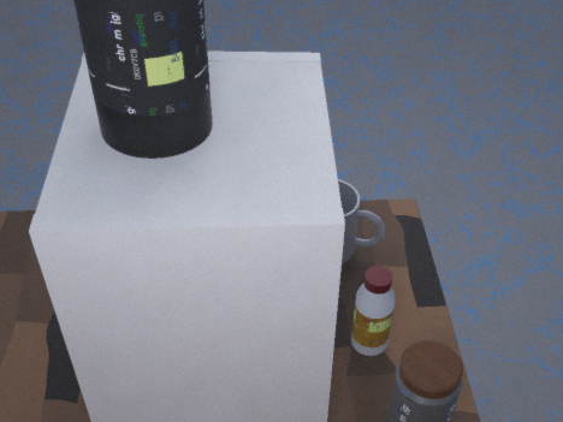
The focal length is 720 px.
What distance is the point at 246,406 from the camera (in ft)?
2.19

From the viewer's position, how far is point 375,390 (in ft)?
2.58

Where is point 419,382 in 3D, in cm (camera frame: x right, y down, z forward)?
(12.9, 16.2, 66.1)

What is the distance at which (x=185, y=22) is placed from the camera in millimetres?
508

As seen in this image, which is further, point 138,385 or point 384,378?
point 384,378

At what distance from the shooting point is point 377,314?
772 millimetres

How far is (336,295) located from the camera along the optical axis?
0.57m

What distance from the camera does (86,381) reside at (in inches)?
24.70

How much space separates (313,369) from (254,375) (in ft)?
0.17

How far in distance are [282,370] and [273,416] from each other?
0.07 m

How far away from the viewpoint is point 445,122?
2.74m

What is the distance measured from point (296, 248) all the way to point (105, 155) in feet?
0.55

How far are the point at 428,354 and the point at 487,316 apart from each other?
141.8 cm

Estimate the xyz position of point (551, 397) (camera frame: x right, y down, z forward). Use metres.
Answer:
(0.712, 0.494, 1.815)

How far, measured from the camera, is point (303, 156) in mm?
572

